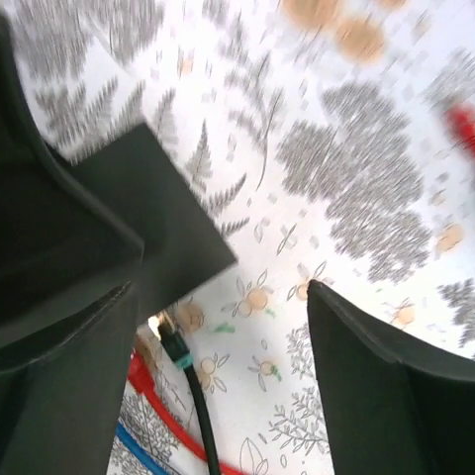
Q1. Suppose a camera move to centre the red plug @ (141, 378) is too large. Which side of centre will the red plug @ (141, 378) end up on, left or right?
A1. Right.

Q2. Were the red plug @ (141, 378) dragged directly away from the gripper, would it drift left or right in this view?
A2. Left.

